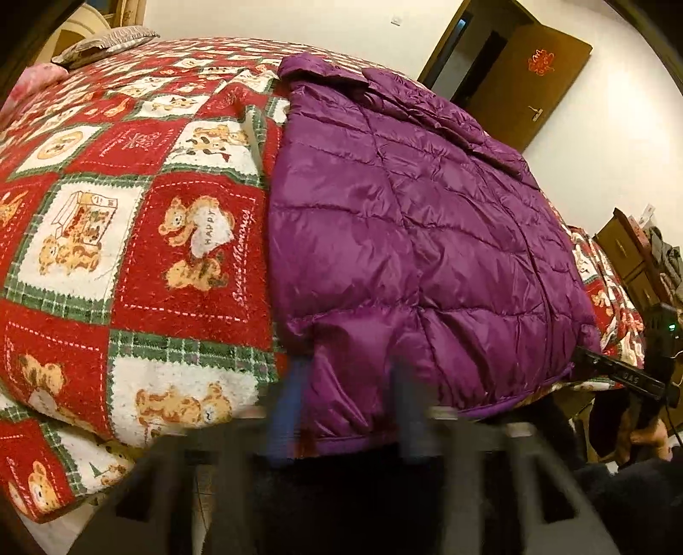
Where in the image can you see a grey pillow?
(107, 43)

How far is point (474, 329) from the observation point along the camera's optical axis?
0.15 m

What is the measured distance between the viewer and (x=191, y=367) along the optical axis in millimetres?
98

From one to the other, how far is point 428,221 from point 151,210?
0.590 ft

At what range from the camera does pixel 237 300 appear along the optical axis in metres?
0.12

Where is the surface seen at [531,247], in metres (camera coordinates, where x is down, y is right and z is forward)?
(-0.051, 0.200, 0.227)

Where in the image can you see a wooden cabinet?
[632, 256]

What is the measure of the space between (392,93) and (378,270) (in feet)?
1.02

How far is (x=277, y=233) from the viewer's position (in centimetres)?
13.2

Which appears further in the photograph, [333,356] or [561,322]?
[561,322]

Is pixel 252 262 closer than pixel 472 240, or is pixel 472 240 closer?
pixel 252 262

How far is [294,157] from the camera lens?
0.528 ft

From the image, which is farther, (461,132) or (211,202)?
(461,132)

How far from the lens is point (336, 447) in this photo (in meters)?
0.10

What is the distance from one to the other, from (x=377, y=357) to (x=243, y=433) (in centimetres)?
6.8

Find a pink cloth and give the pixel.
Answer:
[33, 81]

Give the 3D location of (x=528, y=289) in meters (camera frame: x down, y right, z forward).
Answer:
(-0.005, 0.161, 0.190)

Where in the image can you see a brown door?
[524,81]

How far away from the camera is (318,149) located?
0.574 feet

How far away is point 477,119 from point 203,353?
311.3cm

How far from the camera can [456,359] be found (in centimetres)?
14.1
